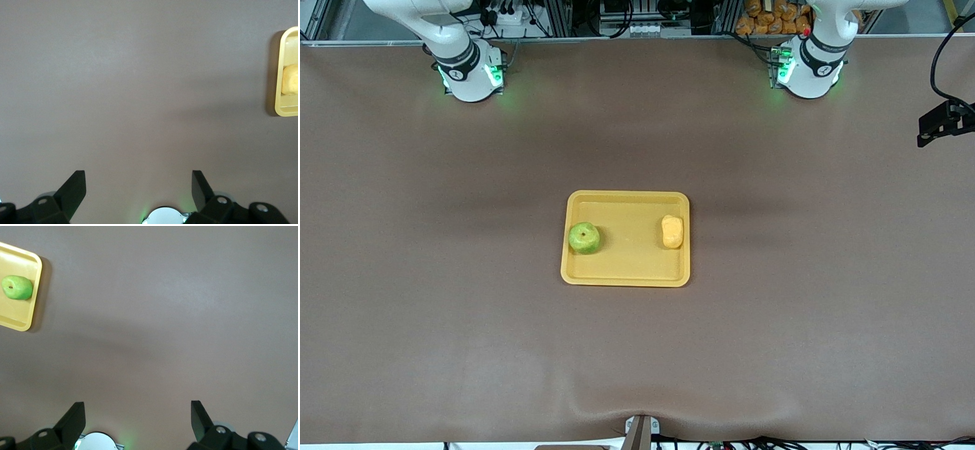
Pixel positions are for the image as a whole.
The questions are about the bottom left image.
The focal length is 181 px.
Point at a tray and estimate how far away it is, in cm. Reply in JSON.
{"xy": [18, 322], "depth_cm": 63.9}
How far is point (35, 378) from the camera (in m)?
0.69
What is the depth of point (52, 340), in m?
0.65
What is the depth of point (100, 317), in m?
0.63
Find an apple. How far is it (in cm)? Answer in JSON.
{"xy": [17, 288], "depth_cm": 55.6}
